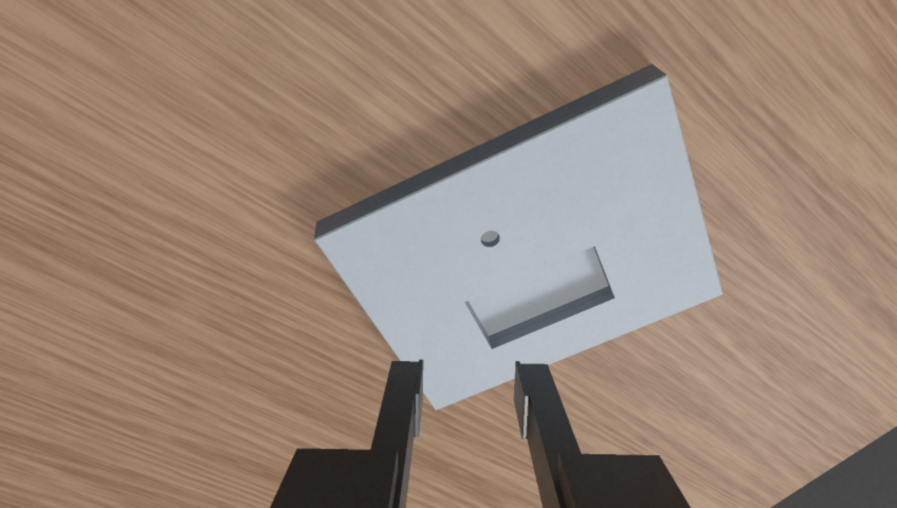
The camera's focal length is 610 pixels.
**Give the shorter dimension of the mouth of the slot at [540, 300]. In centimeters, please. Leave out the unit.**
3

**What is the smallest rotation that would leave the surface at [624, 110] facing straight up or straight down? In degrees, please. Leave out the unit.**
0

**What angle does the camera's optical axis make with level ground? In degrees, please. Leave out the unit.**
56

